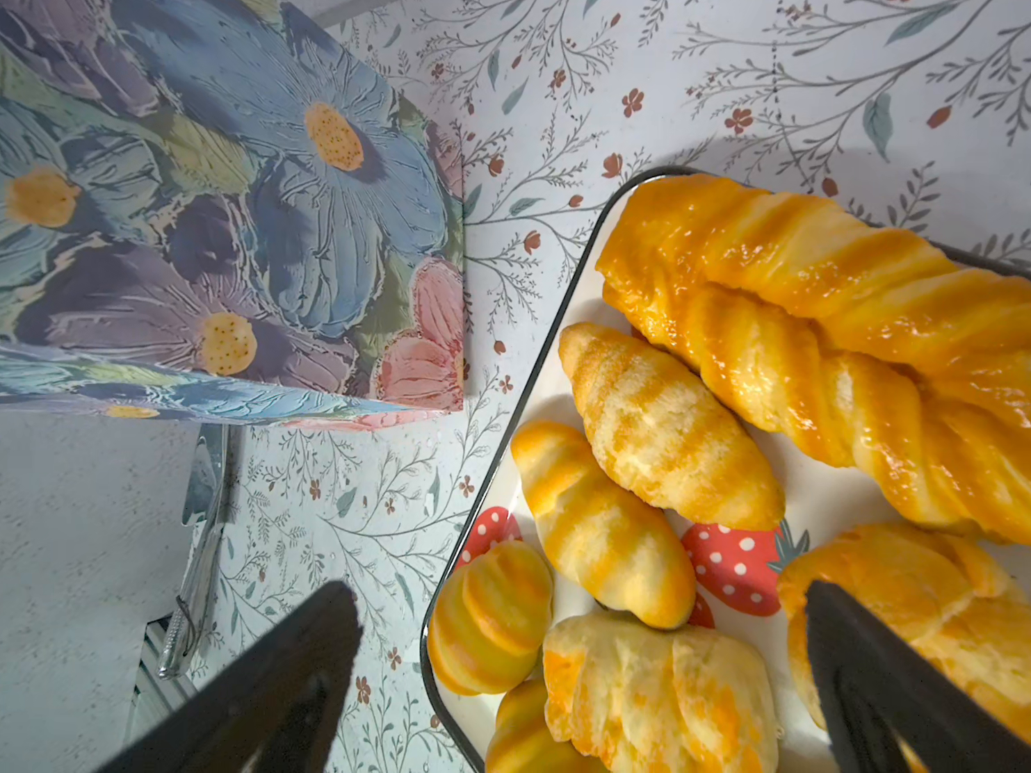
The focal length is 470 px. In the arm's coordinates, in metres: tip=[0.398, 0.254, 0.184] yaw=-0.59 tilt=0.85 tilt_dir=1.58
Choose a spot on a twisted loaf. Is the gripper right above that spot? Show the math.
Twisted loaf: pixel (896, 359)
Where the gripper would land: (752, 527)
Error right in the picture: about 0.061 m
Error up in the picture: about 0.065 m
Picture right, in the arm's axes = (cos(yaw), sin(yaw)) = (cos(-0.59), sin(-0.59)) = (0.831, -0.556)
Picture up, in the arm's axes = (-sin(yaw), cos(yaw)) = (0.556, 0.831)
Move = error right * picture right + error up * picture up = 0.061 * (0.831, -0.556) + 0.065 * (0.556, 0.831) = (0.087, 0.020) m
Goal = tip + move = (0.398, 0.254) + (0.087, 0.020) = (0.485, 0.274) m
Length of the move = sqrt(0.087^2 + 0.020^2) = 0.089 m
Lined up (within 0.02 m)? 0.089 >= 0.02, so no
